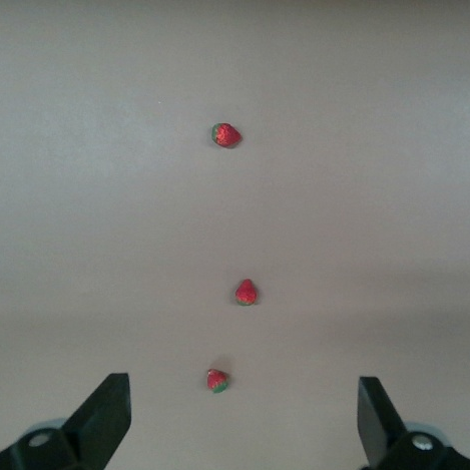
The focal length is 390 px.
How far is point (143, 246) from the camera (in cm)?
58.6
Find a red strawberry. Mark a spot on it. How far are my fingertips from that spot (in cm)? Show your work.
Where the fingertips would meet: pixel (247, 383), depth ≈ 16.4 cm
Red strawberry: pixel (226, 135), depth ≈ 54.3 cm
Forward = object depth - fingertip depth = 54.3 - 16.4 = 37.9 cm
Right of the fingertips ≈ -5.4 cm
Down from the fingertips ≈ -20.9 cm
Distance = √(forward² + right² + down²) = √(37.9² + (-5.4)² + (-20.9)²) = 43.6 cm
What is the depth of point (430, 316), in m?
0.60
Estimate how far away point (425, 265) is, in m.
0.59
